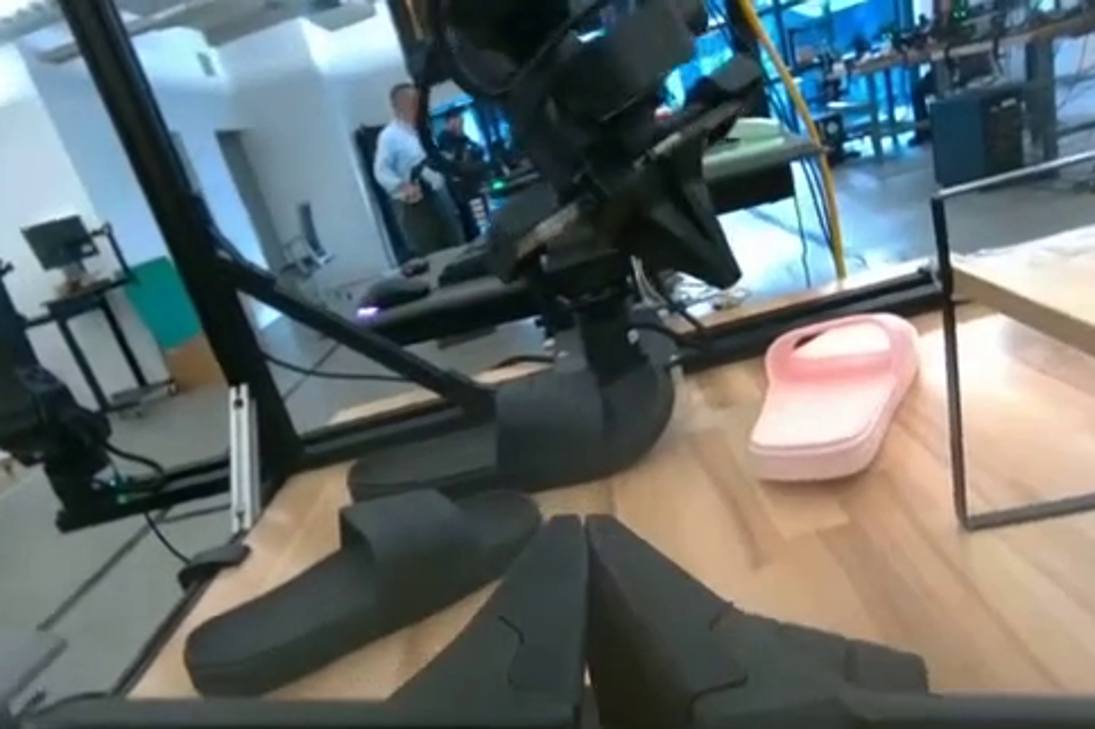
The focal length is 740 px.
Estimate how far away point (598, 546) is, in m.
0.093
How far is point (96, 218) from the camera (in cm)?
464.5
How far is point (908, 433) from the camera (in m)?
0.504
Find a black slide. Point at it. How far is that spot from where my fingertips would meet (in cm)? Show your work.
Where the fingertips would meet: pixel (593, 536), depth ~ 10.9 cm
Black slide: pixel (428, 546), depth ~ 45.9 cm
Ahead = object depth - fingertip depth = 45.9 - 10.9 = 35.0 cm
Right of the fingertips ~ -6.9 cm
Down from the fingertips ~ 6.6 cm
Straight-line distance = sqrt(ahead**2 + right**2 + down**2) = sqrt(35.0**2 + (-6.9)**2 + 6.6**2) = 36.3 cm
